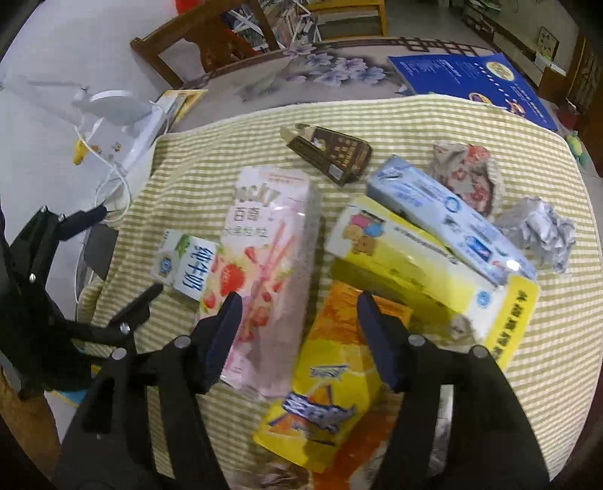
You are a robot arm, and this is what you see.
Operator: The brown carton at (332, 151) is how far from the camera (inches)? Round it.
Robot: Looks like 8 in.
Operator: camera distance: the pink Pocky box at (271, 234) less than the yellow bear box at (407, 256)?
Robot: No.
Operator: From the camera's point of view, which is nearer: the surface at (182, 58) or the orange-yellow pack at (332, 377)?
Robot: The orange-yellow pack at (332, 377) is closer to the camera.
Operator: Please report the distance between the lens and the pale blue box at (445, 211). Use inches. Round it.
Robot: Estimated at 5 in.
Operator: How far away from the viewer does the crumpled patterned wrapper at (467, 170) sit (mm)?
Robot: I'd estimate 124 mm.
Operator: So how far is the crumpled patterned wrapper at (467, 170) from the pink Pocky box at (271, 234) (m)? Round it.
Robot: I get 0.14 m.
